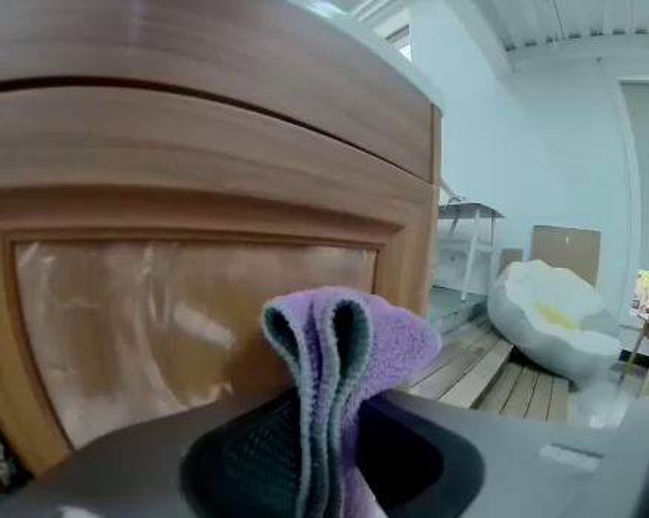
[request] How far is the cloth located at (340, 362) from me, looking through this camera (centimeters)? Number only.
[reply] 8.0
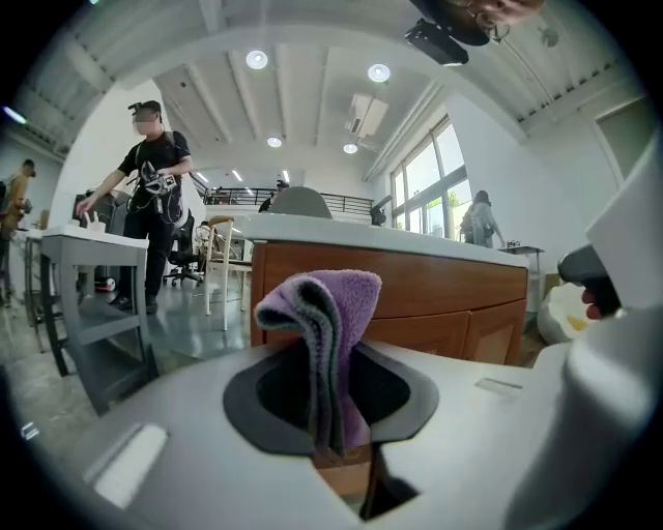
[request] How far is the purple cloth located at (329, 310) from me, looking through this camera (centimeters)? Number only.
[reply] 7.7
